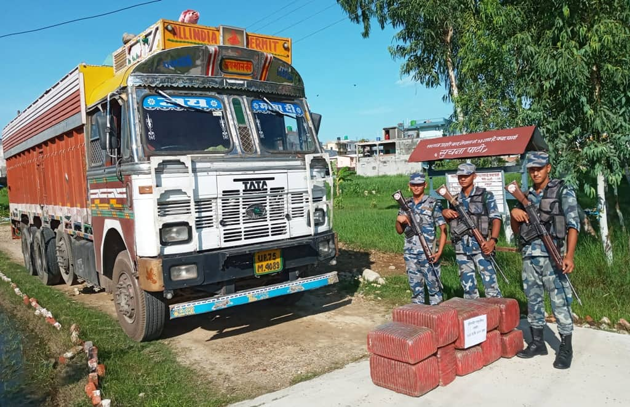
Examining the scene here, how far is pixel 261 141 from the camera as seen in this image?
5.97 m

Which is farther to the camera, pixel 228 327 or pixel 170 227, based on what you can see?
pixel 228 327

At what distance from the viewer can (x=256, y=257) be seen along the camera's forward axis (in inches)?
219

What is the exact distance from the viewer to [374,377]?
13.6 feet

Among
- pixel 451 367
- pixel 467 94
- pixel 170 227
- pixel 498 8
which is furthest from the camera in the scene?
pixel 467 94

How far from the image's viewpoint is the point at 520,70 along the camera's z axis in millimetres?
8070

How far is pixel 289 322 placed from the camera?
6430 mm

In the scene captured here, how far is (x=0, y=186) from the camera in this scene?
34.1 metres

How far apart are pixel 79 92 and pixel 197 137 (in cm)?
222

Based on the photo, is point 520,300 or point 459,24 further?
point 459,24

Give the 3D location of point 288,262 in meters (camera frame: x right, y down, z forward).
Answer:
(-0.31, 0.68, 5.86)

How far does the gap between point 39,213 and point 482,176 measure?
7916 mm

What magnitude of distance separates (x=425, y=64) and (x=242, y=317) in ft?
46.0

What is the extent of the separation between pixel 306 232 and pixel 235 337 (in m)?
1.47

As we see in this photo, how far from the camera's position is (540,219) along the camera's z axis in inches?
174

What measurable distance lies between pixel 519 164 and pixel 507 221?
36.8 inches

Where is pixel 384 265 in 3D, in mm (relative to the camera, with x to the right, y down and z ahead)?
(1287, 1150, 9445)

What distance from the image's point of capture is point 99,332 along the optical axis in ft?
20.3

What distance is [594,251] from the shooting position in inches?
294

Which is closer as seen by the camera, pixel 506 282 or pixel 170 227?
pixel 170 227

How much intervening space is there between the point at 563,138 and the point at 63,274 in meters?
8.26

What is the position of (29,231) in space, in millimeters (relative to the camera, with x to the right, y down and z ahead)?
(-5773, 567, 10281)

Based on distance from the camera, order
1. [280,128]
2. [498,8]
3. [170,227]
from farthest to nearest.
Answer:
[498,8] > [280,128] > [170,227]
